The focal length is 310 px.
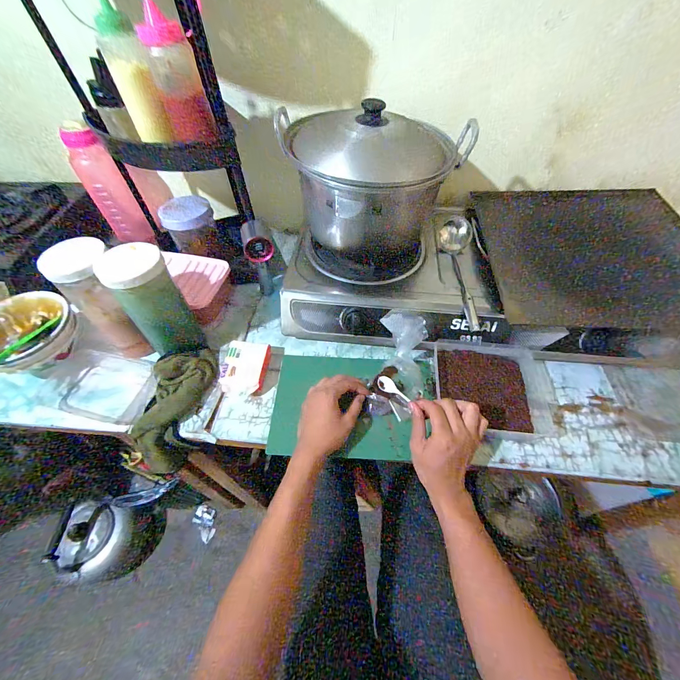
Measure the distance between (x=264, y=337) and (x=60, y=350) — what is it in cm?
36.3

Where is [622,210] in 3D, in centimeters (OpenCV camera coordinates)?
(53.5, -24.6, 58.8)

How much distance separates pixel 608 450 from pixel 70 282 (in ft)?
2.812

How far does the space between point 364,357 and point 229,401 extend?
257mm

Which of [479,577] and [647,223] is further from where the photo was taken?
[647,223]

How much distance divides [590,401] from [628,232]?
1.065ft

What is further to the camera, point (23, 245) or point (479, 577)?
point (23, 245)

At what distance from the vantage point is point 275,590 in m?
0.367

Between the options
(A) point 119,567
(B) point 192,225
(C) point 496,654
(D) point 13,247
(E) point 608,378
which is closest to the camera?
(C) point 496,654

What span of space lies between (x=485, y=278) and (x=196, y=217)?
611 mm

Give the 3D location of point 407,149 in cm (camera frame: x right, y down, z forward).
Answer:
(11.9, -33.6, 54.7)

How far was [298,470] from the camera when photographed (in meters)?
0.425

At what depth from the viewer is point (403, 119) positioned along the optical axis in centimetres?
52.4

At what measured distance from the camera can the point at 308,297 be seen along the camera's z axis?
22.77 inches

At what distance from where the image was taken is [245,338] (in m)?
0.628

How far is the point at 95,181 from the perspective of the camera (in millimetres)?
713

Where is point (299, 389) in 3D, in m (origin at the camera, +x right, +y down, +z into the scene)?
(-0.074, 0.090, 0.569)

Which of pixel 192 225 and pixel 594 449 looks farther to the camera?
pixel 192 225

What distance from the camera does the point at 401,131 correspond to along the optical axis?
0.533 metres

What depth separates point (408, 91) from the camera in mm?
627

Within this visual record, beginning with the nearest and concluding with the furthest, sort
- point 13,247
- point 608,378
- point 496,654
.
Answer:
point 496,654 < point 608,378 < point 13,247

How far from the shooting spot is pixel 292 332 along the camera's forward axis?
23.58 inches

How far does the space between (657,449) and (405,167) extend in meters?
0.613
